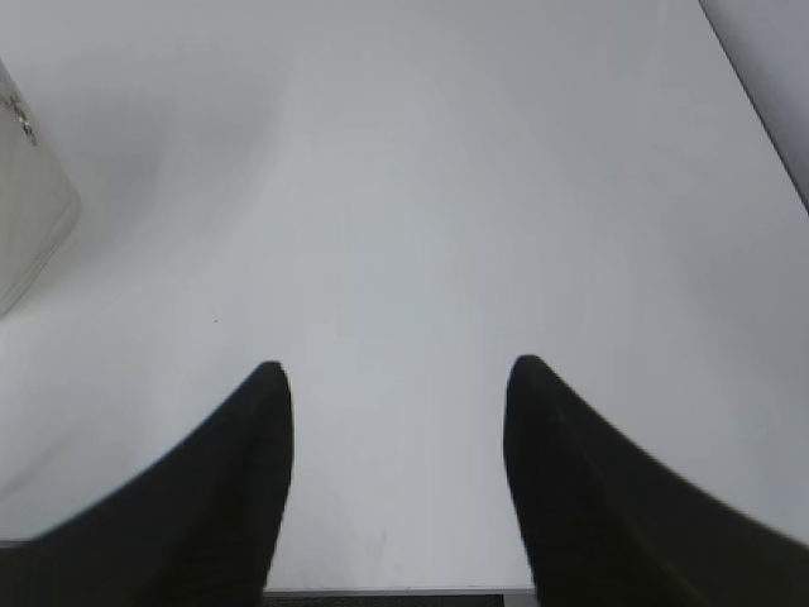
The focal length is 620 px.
The bag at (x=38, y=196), left or right of the fingertips, and how much?
[A] 8.7 inches left
[B] 8.7 inches right
=> [A] 8.7 inches left
How far is the bag in front of your fingers, counting only the direction they point?
[A] 3.9 inches
[B] 2.3 inches
[C] 6.6 inches
[D] 11.2 inches
=> [D] 11.2 inches
